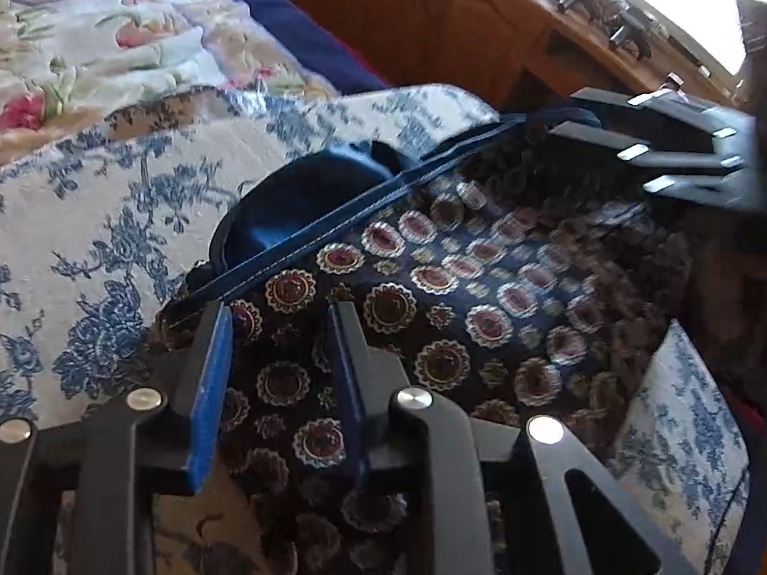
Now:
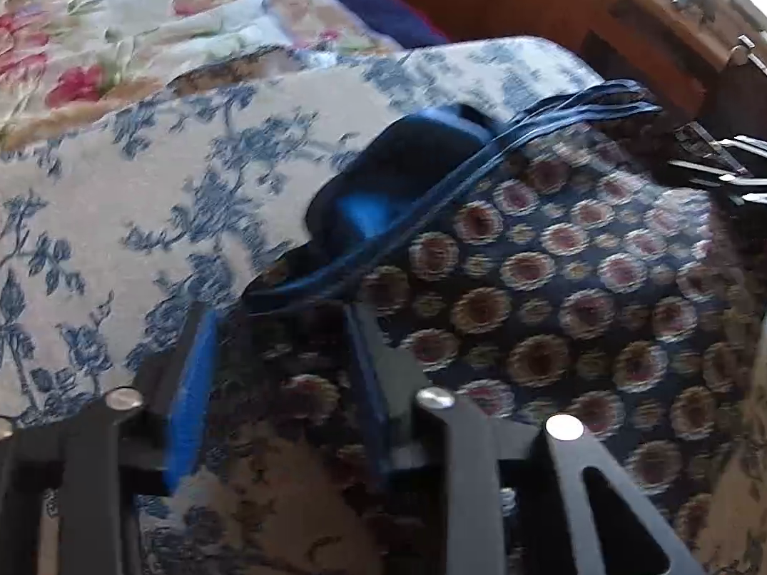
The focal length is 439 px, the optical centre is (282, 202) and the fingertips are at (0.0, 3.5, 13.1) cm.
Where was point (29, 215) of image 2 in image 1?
out of view
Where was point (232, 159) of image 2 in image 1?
[145, 202]
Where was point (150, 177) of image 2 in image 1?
[76, 215]
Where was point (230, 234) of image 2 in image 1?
[139, 265]
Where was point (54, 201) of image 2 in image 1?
out of view
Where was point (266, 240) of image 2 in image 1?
[168, 271]
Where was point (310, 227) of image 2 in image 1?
[214, 247]
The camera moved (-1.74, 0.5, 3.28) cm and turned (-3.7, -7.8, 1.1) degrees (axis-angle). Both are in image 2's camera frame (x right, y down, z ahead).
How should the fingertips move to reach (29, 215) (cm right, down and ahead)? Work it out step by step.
In image 1: out of view, so can't triangulate
Estimated depth ≈ 14.9 cm
Right of the camera ≈ -9.8 cm
Down from the camera ≈ 0.5 cm
Offset = (right, down, depth) - fingertips = (-9.8, 0.5, 14.9) - (0.0, 3.5, 13.1) = (-9.8, -3.0, 1.8) cm
Between the fingers? no
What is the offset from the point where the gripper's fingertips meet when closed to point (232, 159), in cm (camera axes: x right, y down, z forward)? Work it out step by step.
In image 1: (145, 202)
Lens distortion: too large to triangulate
Estimated depth ≈ 17.6 cm
Right of the camera = (x - centre x) · depth / focal length = (232 - 282) · 17.6 / 439 = -2.0 cm
Down from the camera = (y - centre y) · depth / focal length = (159 - 202) · 17.6 / 439 = -1.7 cm
Offset = (right, down, depth) - fingertips = (-2.0, -1.7, 17.6) - (0.0, 3.5, 13.1) = (-2.0, -5.2, 4.5) cm
Between the fingers? no
